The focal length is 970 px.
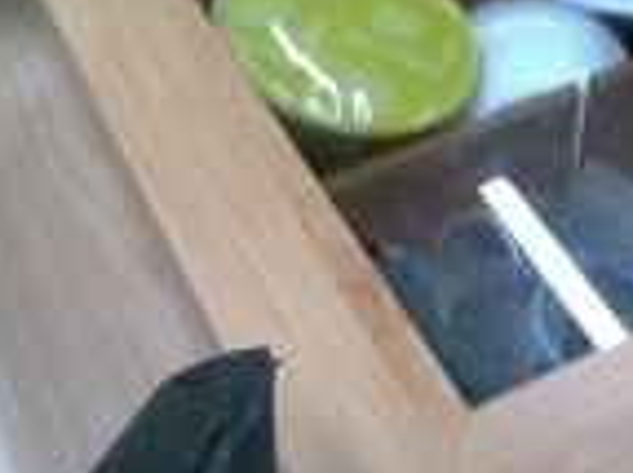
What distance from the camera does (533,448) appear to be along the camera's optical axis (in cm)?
11.1

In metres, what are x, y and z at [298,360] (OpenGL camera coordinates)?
(-0.002, -0.016, -0.121)

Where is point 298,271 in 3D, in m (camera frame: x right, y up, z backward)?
(-0.002, -0.005, -0.135)

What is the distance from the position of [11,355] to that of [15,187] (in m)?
0.056

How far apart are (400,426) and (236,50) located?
100 millimetres

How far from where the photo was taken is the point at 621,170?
7.43 inches

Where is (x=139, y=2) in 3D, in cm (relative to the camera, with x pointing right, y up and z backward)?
(-3.1, 4.2, -18.9)

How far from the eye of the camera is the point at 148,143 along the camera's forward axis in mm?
163

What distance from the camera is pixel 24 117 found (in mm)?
298

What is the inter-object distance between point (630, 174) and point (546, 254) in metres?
0.040

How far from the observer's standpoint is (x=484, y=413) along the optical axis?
0.113 metres

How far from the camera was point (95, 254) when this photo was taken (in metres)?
0.260

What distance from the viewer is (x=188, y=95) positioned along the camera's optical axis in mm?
171

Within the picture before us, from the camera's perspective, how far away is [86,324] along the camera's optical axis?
0.245 meters

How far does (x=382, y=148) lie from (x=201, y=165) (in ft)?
0.138

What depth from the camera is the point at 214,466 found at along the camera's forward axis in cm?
7.7
